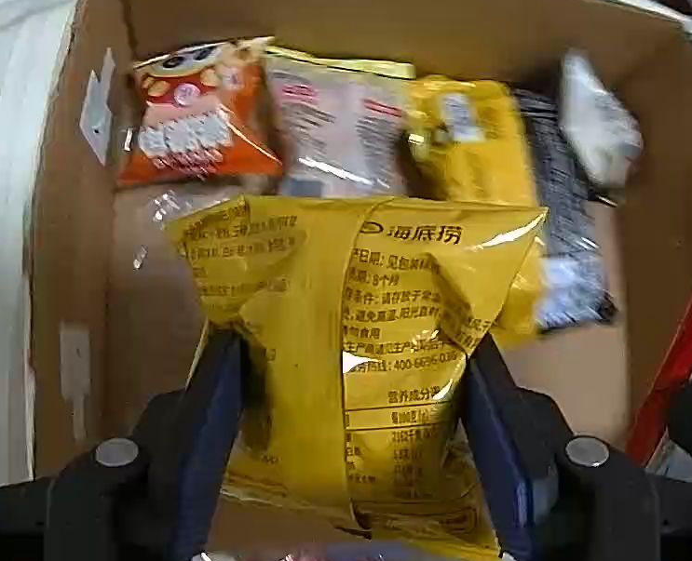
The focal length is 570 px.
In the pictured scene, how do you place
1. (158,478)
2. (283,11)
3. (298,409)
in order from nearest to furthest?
(158,478) → (298,409) → (283,11)

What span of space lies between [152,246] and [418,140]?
15.8 cm

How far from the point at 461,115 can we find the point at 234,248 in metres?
0.221

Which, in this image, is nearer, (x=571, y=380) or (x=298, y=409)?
(x=298, y=409)

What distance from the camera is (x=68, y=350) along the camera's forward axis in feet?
0.742

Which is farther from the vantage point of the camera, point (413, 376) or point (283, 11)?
point (283, 11)

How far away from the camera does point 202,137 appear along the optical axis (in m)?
0.262

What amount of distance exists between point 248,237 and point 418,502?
73 mm

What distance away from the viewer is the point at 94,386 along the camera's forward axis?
0.259 metres

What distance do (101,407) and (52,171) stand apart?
0.418 ft

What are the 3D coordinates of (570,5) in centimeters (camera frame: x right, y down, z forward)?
(12.0, -14.2, 25.8)

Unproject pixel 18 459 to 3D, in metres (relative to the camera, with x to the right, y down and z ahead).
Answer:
(-0.174, 0.101, 0.261)

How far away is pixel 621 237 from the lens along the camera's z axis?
343mm

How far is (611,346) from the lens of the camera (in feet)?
1.120

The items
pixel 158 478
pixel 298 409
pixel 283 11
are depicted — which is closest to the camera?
pixel 158 478

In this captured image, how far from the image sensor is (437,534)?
0.418 ft

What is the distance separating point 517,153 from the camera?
1.022ft

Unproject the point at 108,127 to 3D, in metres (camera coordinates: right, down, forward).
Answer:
(-0.117, -0.073, 0.256)

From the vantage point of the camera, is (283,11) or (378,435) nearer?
(378,435)

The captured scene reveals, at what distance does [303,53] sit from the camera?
291 mm

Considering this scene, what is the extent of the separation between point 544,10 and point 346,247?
0.223 m

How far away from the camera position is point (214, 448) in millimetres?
104

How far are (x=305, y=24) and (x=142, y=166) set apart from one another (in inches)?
4.39
